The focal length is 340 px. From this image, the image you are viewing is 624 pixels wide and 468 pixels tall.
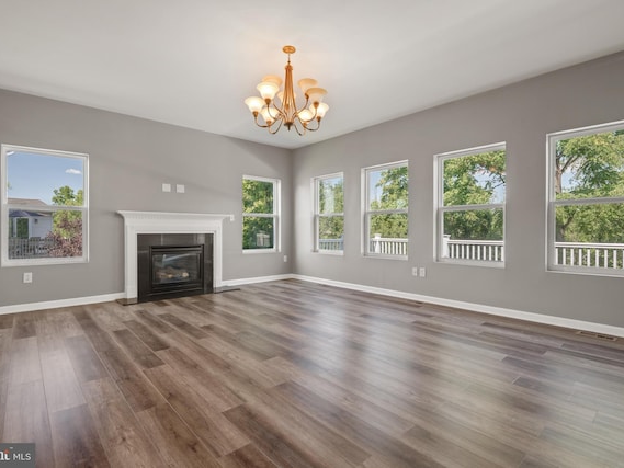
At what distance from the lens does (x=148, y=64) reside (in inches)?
138

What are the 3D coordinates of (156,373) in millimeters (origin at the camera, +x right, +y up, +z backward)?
(-1123, -1004, -2428)

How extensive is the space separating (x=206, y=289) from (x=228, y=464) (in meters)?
4.39

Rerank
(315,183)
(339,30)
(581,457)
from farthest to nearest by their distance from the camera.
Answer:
(315,183), (339,30), (581,457)

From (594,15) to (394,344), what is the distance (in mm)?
3163

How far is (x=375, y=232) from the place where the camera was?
5654 mm

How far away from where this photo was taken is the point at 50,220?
4491 millimetres

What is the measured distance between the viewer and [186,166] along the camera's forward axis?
223 inches

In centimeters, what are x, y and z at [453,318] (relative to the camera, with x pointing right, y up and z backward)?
(165, -98, -394)

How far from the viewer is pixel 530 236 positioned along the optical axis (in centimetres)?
385

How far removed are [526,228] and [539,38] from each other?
6.35ft

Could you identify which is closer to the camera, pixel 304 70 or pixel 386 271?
pixel 304 70

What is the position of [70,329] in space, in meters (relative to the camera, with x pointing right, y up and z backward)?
(-2.51, -0.99, -3.50)

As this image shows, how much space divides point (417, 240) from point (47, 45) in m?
4.78

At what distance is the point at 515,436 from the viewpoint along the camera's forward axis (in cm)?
170

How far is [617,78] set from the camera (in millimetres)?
3299

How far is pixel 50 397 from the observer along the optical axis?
209cm

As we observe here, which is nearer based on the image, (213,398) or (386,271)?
(213,398)

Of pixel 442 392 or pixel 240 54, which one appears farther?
pixel 240 54

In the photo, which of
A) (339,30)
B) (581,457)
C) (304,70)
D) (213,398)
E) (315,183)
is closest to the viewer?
(581,457)

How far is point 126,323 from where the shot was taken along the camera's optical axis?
3.73 metres

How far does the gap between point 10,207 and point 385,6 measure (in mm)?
4831

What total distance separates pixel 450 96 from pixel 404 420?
13.0 feet
